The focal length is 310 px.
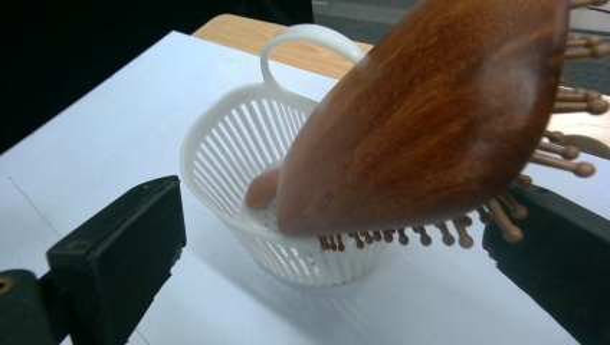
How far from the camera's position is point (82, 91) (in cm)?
106.5

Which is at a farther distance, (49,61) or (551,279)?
(49,61)

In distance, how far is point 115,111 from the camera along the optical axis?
39.7 cm

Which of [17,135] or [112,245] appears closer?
[112,245]

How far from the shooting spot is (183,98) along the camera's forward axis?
38.6cm

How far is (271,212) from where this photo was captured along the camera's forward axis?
0.24 meters

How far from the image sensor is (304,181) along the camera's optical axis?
0.376 ft

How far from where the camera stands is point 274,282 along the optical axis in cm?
23.0

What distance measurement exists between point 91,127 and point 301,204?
0.39 metres

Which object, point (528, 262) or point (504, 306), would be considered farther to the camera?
point (504, 306)

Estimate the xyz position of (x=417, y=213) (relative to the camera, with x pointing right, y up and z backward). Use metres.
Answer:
(0.023, -0.008, -0.063)

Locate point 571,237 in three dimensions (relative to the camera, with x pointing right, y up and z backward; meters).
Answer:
(0.058, -0.014, -0.067)

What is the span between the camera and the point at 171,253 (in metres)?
0.09

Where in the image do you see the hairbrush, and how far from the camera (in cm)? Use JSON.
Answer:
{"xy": [432, 122], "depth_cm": 6.1}

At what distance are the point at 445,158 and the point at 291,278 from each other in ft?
0.59

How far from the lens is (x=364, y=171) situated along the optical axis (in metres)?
0.08

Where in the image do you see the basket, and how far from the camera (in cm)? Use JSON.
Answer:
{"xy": [238, 144], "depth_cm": 23.4}

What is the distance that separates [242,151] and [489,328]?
200 millimetres
